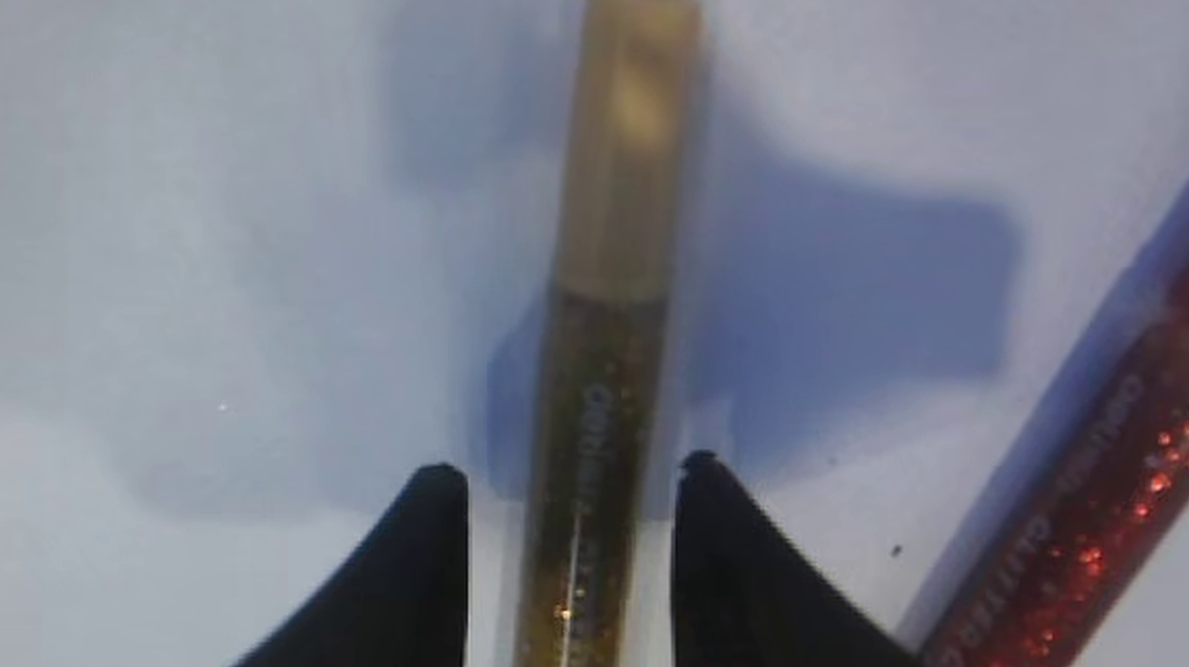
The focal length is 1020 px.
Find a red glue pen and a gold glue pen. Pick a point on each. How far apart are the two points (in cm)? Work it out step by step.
Red glue pen: pixel (1103, 489), depth ≈ 11.9 cm
Gold glue pen: pixel (605, 404), depth ≈ 11.6 cm
Gap in the image plane ≈ 5.8 cm
Depth gap = 11.9 − 11.6 = 0.3 cm
Straight-line distance = √(gap in the image plane² + depth gap²) = √(5.8² + 0.3²) = 5.8 cm
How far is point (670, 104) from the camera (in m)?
0.104
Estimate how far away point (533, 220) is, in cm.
11.9
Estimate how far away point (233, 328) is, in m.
0.124
